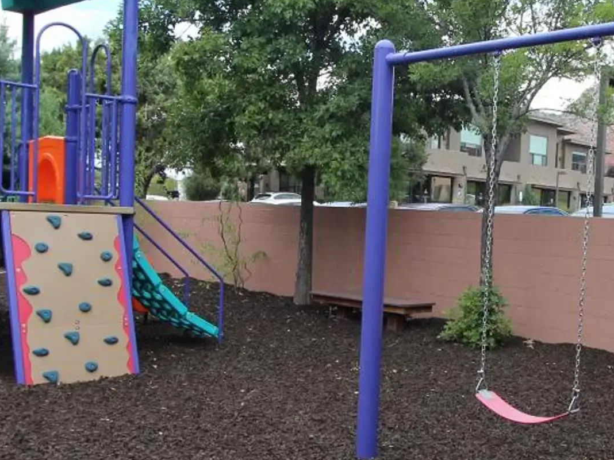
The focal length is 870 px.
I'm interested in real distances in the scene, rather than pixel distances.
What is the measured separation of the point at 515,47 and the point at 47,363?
161 inches

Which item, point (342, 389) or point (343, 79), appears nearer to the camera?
point (342, 389)

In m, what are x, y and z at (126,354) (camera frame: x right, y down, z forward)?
(-1.31, 0.94, 6.76)

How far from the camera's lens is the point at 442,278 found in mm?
9522

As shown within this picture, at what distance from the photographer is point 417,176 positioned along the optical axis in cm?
3469

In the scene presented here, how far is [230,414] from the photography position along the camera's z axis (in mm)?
5484

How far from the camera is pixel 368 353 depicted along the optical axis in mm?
4420

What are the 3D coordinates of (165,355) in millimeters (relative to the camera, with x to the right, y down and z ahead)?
(-1138, 1056, 7476)

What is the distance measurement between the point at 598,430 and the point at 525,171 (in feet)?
138

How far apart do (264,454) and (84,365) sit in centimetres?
237

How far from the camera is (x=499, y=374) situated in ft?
22.1

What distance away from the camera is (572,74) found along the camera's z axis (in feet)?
26.8

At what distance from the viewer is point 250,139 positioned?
9.84 meters

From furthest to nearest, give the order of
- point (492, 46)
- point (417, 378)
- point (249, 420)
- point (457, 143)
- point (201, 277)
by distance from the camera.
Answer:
point (457, 143), point (201, 277), point (417, 378), point (249, 420), point (492, 46)

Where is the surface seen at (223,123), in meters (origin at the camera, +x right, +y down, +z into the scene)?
(-0.89, -1.20, 10.15)

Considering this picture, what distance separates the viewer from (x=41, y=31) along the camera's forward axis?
28.0 ft

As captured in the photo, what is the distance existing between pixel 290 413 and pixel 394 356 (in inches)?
86.3

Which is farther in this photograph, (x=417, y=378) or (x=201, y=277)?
(x=201, y=277)

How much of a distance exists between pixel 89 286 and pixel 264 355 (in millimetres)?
1589

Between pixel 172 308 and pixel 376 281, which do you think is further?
pixel 172 308

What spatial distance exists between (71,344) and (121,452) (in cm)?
199

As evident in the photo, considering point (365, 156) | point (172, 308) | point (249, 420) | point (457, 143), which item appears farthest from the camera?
point (457, 143)

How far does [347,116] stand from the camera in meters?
9.45
